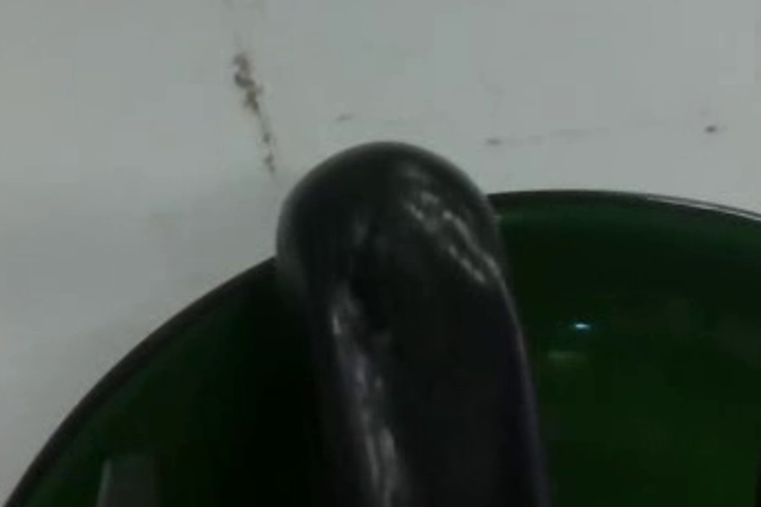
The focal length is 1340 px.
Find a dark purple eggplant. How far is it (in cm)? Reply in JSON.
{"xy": [417, 428], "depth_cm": 21.5}
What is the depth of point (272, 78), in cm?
32.7
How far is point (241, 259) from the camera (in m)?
0.299
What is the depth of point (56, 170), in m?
0.317
